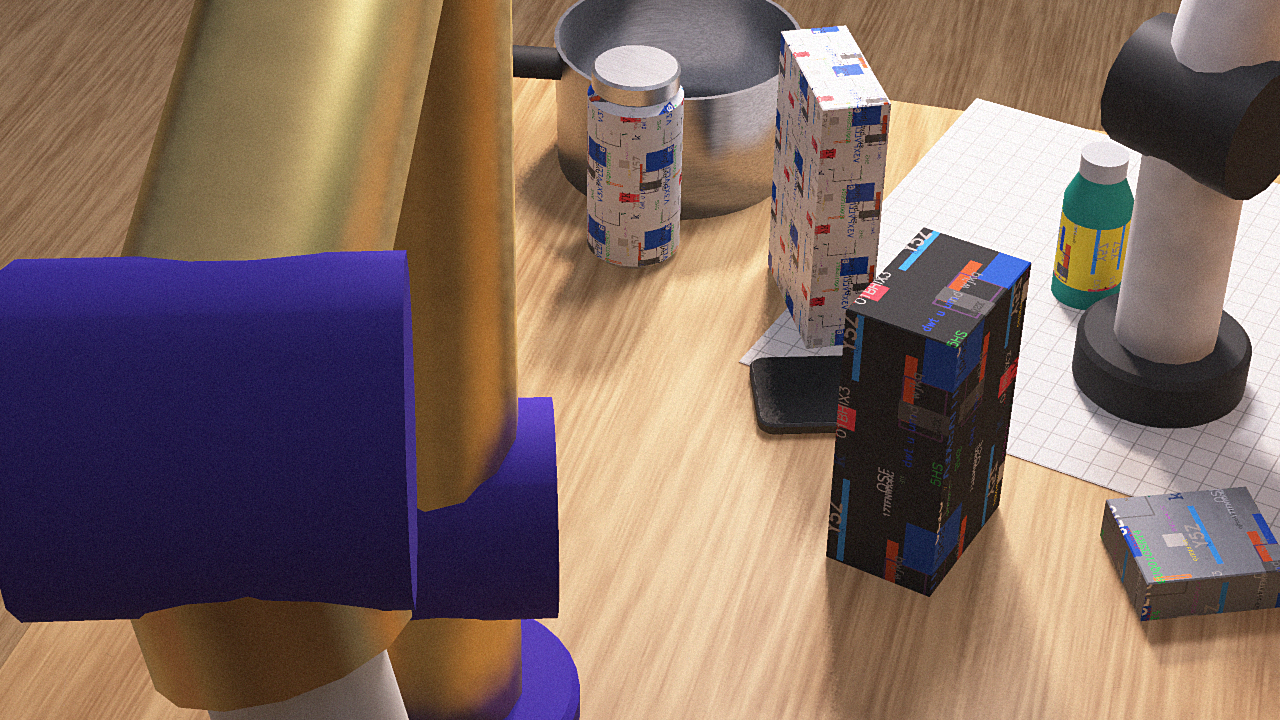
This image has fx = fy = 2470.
[request] Quick one: the jar or the box at (925, 408), which is farther out from the camera?
[reply] the jar
[request] Going by actual dimensions, which is the bigger object here, the jar or the box at (925, 408)?
[reply] the box
[request] Would you mind estimating how wide the jar is? (Unit: m)
[reply] around 0.06m
[request] Camera-to-bottle range? (Unit: m)
[reply] around 1.56m
